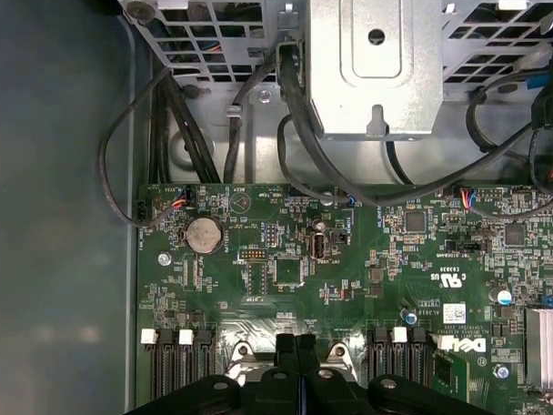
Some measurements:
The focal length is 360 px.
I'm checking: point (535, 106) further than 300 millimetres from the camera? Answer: no
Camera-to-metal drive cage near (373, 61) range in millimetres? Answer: about 131 millimetres
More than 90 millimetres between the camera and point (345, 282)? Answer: yes
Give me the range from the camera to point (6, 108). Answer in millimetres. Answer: about 111 millimetres
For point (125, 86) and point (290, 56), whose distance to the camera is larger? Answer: point (125, 86)
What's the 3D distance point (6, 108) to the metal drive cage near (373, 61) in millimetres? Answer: about 123 millimetres
